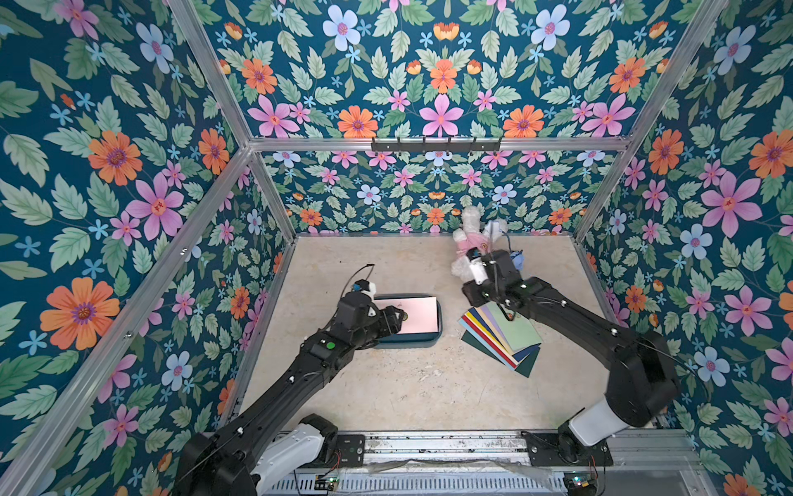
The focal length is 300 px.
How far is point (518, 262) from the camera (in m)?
1.037
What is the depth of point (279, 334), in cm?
96.1
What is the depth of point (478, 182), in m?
1.079
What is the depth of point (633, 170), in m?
0.962
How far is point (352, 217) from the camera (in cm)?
119.8
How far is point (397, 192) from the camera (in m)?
1.114
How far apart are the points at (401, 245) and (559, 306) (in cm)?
72.6
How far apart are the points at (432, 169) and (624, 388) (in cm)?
82.2
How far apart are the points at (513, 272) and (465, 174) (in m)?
0.508
